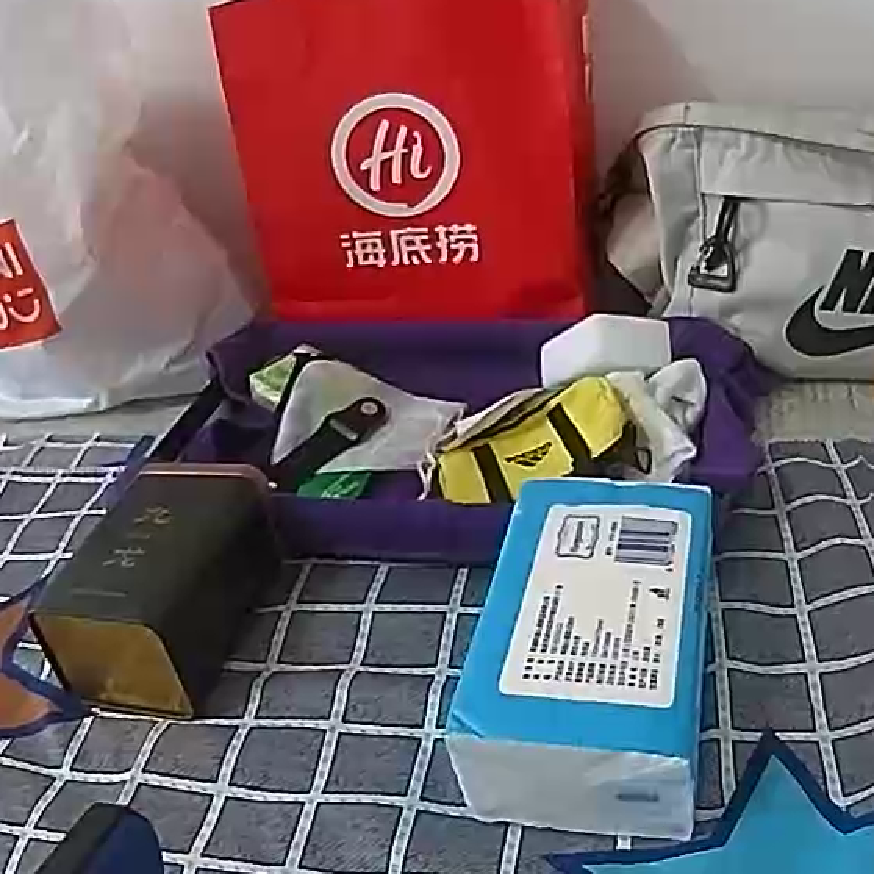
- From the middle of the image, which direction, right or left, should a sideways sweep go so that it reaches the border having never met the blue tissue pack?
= left
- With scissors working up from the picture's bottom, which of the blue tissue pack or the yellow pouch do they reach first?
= the blue tissue pack
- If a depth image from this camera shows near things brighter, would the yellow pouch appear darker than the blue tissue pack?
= yes
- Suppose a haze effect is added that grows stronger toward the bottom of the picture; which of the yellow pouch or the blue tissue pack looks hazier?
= the blue tissue pack
